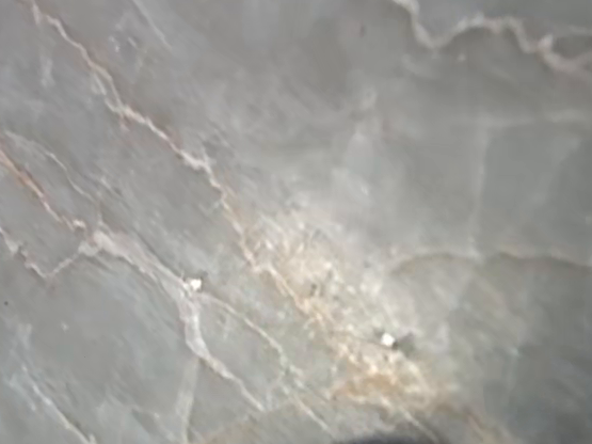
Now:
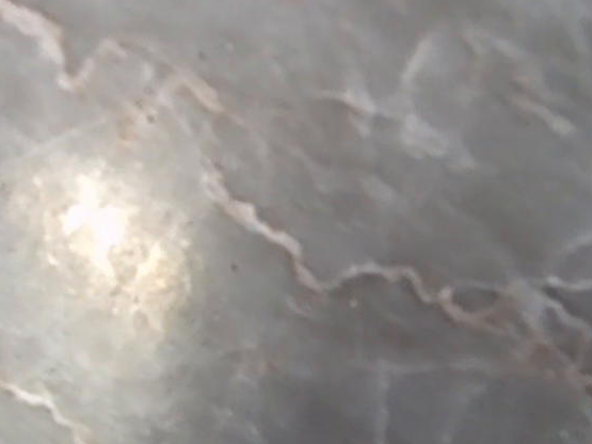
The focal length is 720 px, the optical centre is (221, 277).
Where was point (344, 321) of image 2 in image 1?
[451, 77]
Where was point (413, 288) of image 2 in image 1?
[516, 39]
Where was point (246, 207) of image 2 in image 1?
out of view
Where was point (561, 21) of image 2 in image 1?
out of view
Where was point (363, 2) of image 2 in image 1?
out of view
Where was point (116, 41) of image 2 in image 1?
out of view
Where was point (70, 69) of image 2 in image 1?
out of view
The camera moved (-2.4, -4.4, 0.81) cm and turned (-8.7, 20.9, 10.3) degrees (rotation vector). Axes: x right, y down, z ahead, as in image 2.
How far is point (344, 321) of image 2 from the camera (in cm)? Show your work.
Match in image 1: (451, 77)
Lens distortion: small, but non-square pixels can throw off triangulation
Estimated depth ~ 8.1 cm
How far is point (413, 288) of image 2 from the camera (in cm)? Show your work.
Match in image 1: (516, 39)
Lens distortion: small, but non-square pixels can throw off triangulation
Estimated depth ~ 7.8 cm
